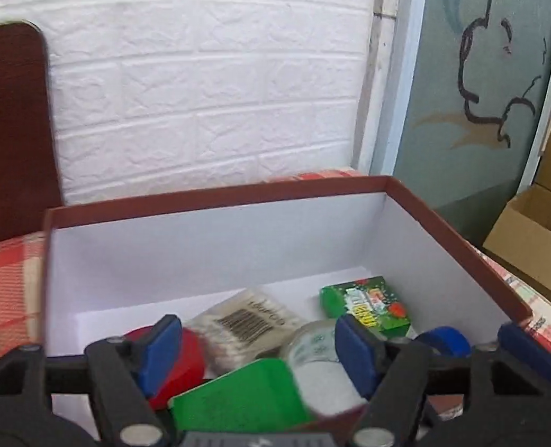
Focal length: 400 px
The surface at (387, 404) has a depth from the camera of 69 millimeters.
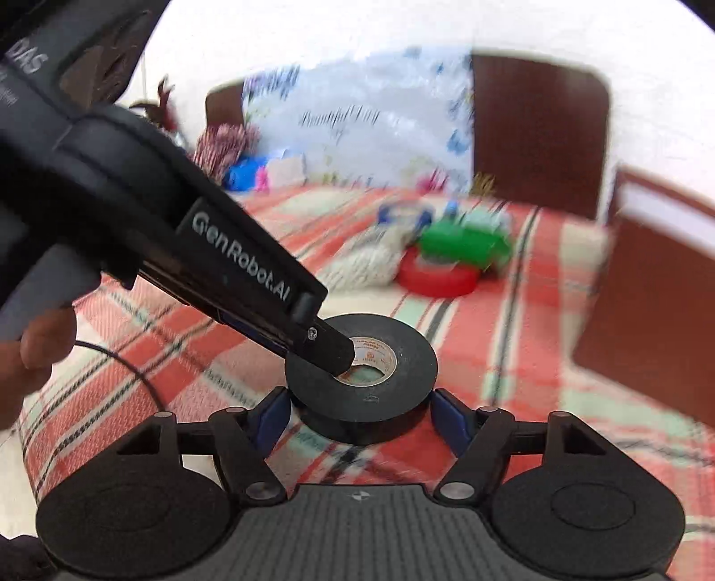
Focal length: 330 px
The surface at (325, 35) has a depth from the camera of 436 millimeters.
